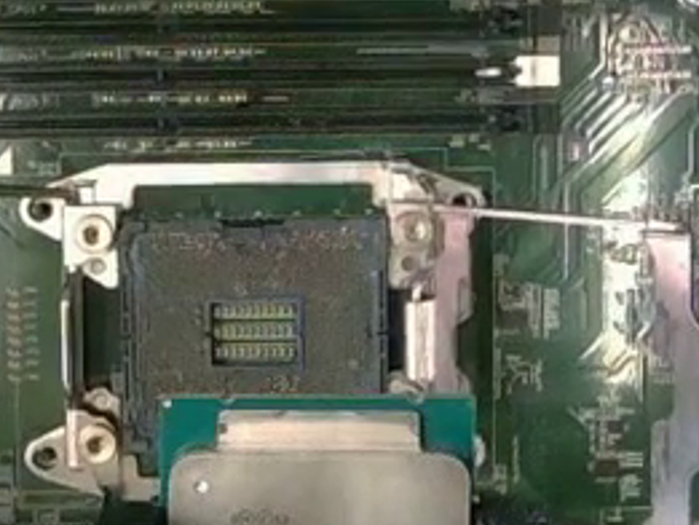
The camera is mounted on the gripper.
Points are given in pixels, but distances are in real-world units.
Pixel 566,293 from pixel 36,352, distance? Use a full sentence.
The 3D distance between pixel 566,293 and pixel 36,352 comes to 0.121 metres.

Depth reading at pixel 84,167? Use a full sentence.
Along the camera's viewing axis, pixel 84,167 is 0.233 metres out.

How far into the scene is pixel 36,352, counting from the camera? Use a full sentence.
The estimated depth of pixel 36,352 from the camera is 0.238 metres.

